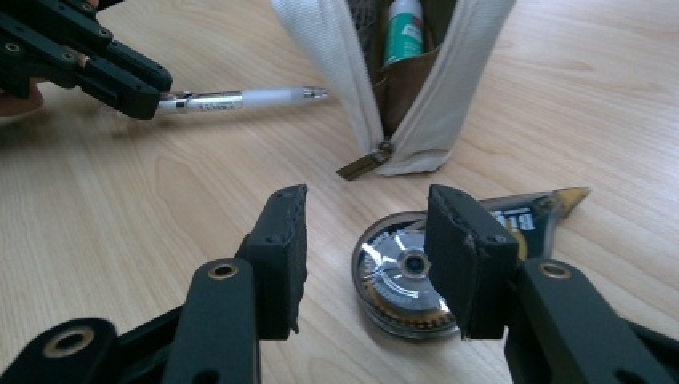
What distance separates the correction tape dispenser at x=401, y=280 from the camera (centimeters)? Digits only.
12.7
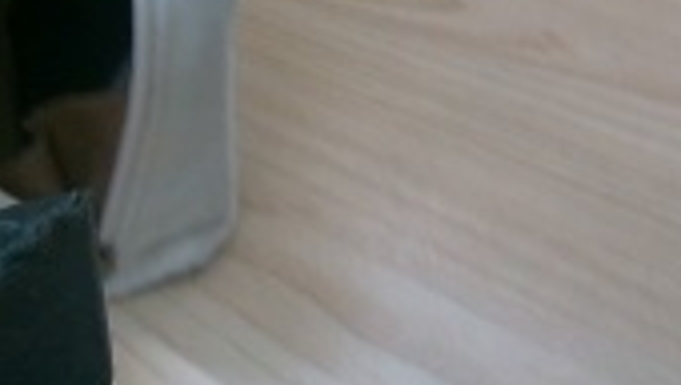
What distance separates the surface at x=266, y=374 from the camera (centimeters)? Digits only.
21.1
